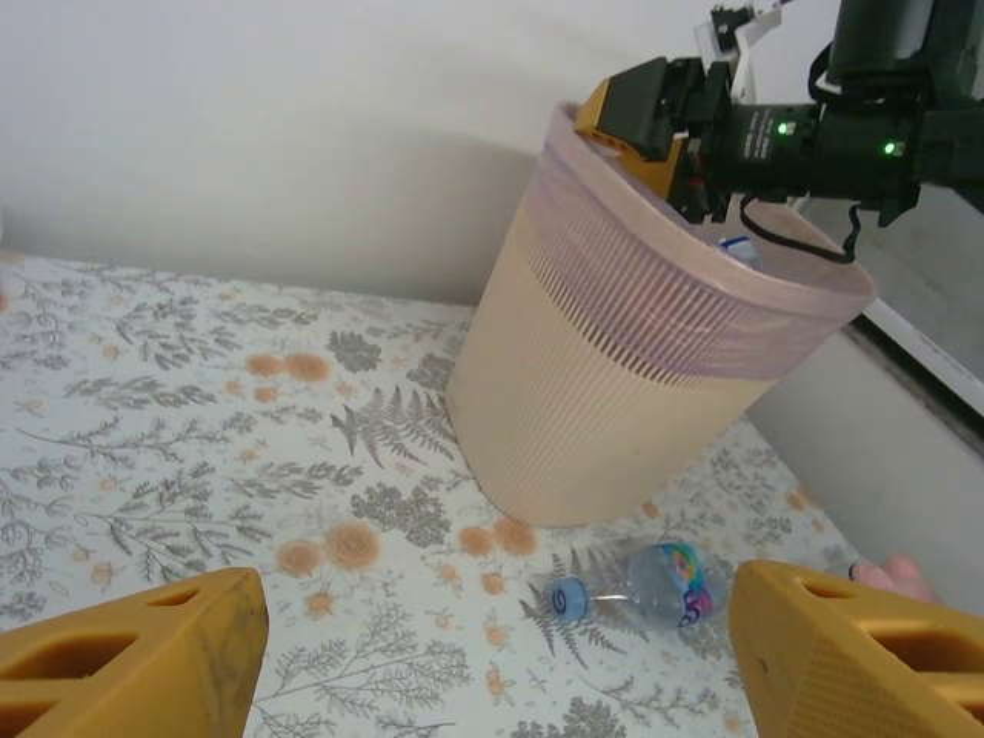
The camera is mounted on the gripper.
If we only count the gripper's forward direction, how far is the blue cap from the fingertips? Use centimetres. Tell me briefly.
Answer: 27.7 centimeters or so.
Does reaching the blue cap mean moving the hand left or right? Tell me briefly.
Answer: My answer: right.
